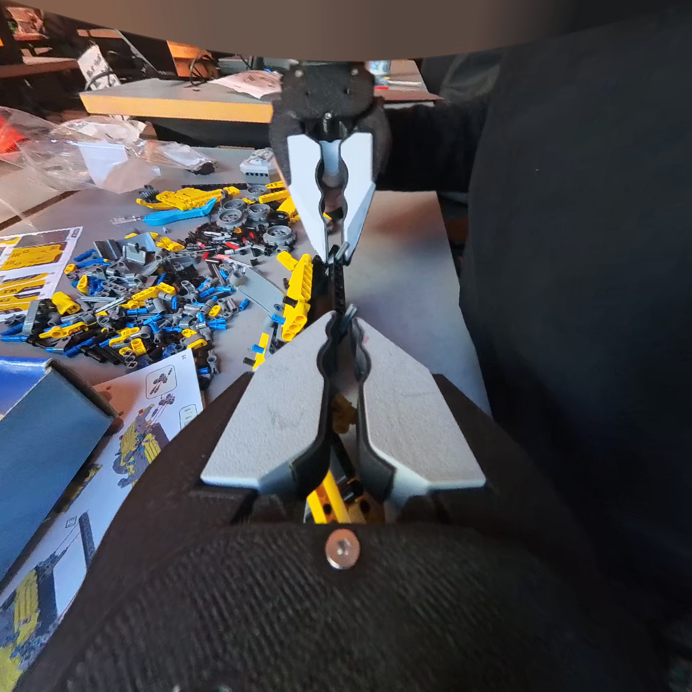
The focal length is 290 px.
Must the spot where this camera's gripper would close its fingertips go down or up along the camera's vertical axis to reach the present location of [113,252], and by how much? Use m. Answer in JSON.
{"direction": "up", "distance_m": 0.089}

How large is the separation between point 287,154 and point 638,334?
246 millimetres

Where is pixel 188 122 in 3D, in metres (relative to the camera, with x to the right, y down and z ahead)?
(-0.352, -0.501, 0.650)

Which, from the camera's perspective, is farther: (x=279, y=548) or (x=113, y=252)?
(x=113, y=252)

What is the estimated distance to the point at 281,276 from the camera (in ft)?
1.052

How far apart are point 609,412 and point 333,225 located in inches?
13.63

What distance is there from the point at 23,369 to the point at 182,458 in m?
0.153

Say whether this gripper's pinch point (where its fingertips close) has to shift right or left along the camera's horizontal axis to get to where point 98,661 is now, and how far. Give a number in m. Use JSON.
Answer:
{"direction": "left", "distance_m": 0.033}

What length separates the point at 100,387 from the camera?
21.4 centimetres

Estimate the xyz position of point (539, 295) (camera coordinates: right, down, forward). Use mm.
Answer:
(118, -31, 177)

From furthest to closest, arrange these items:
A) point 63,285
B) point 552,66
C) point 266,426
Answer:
point 63,285 → point 552,66 → point 266,426

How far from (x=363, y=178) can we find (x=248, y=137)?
2.001 ft

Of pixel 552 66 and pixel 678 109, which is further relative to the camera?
pixel 552 66

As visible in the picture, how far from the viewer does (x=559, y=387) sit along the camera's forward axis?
0.170m

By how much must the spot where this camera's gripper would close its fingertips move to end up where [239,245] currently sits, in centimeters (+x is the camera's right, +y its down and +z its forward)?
(-13.1, -10.9, 20.6)

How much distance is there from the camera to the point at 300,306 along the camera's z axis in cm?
17.2

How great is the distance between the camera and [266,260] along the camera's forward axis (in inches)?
13.47

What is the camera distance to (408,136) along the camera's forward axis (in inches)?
12.76

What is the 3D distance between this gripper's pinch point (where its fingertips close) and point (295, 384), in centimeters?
6.9

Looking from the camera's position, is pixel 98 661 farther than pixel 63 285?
No

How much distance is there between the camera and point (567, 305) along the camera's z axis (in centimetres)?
16.0

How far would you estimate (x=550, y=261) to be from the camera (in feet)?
0.555

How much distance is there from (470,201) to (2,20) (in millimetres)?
5012

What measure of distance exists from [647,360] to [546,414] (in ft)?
0.216

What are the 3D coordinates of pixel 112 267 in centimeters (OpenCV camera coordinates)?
(-24.9, -8.4, 31.0)

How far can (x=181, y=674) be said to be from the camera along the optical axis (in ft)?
0.124

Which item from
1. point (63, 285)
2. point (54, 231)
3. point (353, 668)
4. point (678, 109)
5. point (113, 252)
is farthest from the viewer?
point (54, 231)
